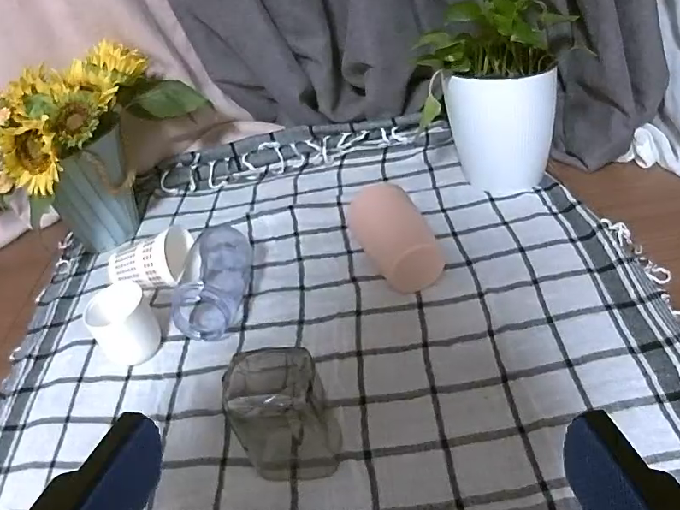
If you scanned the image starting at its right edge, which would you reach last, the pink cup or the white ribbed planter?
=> the pink cup
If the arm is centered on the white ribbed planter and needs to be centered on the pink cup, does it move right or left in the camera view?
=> left
